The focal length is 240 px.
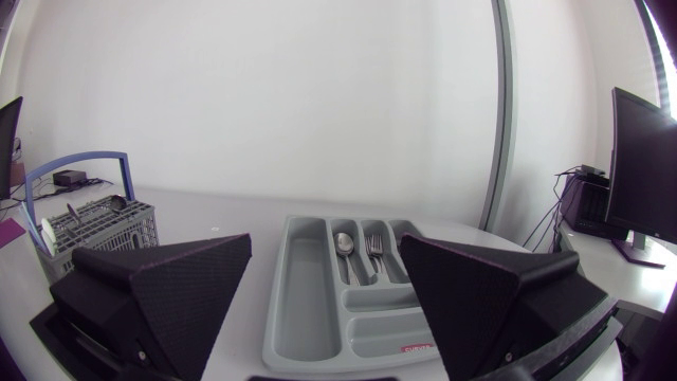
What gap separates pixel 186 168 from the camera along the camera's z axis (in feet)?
2.556

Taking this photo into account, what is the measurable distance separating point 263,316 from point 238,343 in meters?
0.060

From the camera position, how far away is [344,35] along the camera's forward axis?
708 millimetres

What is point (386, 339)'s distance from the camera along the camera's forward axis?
249 mm

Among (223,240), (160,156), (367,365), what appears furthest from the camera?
(160,156)

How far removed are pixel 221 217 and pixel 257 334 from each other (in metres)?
0.421

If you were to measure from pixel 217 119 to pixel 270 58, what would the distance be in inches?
10.73

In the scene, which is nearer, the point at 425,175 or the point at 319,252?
the point at 319,252

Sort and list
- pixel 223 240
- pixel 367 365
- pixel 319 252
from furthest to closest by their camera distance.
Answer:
pixel 319 252 → pixel 367 365 → pixel 223 240

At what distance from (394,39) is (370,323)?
825 millimetres

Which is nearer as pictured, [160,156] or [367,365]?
[367,365]

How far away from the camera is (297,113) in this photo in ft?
2.499

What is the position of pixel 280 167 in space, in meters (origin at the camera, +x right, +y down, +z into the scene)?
(-0.161, -0.036, 0.797)

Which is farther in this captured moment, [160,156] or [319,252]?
[160,156]

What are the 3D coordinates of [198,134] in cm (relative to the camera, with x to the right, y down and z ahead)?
(-46.3, -15.4, 75.6)

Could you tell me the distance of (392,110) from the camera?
774 mm

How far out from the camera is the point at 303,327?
0.270m

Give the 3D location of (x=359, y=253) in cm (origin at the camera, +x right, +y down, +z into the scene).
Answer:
(5.8, 14.3, 43.9)

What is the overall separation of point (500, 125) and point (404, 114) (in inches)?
13.07

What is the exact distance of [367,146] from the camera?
79.6 cm

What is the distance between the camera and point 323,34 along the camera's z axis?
704 millimetres

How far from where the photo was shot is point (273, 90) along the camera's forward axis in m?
0.740

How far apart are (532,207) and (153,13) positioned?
77.04 inches
